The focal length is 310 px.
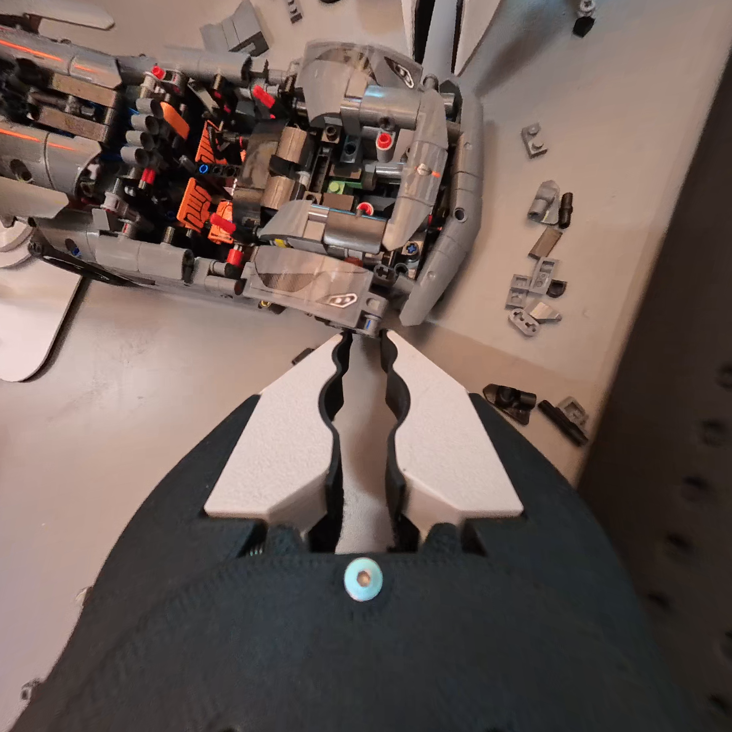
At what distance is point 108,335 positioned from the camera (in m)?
0.207

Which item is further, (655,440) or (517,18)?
(517,18)

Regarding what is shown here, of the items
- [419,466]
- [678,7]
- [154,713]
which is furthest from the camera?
[678,7]

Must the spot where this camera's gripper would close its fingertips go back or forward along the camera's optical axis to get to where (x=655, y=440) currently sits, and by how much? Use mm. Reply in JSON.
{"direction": "back", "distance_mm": 35}

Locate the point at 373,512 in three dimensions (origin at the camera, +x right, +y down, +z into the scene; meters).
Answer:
(0.004, 0.074, 0.154)

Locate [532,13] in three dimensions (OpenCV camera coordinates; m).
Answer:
(0.092, -0.195, 0.169)

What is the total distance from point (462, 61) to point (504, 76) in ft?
0.145

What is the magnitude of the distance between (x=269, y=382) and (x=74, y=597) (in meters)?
0.177

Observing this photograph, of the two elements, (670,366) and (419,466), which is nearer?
(419,466)

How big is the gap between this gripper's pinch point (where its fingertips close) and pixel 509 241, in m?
0.088

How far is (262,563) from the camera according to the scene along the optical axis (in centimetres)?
5.1

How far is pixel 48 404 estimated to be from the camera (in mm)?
211

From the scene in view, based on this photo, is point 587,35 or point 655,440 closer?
point 655,440

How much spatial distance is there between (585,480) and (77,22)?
30.7 cm

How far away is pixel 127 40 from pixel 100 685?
0.391m

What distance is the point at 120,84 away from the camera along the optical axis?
138 mm

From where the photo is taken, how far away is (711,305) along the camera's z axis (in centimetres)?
11.7

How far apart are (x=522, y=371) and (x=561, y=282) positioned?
0.149ft

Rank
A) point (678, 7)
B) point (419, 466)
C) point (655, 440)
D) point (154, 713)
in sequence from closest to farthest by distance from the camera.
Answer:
1. point (154, 713)
2. point (419, 466)
3. point (655, 440)
4. point (678, 7)

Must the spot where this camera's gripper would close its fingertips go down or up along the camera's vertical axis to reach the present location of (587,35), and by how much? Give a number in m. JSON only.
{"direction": "up", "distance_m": 0.158}

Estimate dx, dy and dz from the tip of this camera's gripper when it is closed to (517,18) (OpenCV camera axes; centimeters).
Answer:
(8.4, -17.8, 2.0)

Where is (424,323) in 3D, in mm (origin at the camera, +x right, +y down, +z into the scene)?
(31, -22, 161)

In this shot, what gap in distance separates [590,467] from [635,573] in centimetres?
3.7

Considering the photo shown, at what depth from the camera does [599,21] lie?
0.161 metres

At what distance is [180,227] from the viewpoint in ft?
0.504

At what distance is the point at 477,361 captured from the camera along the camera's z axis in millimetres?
152

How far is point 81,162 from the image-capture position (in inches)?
5.31
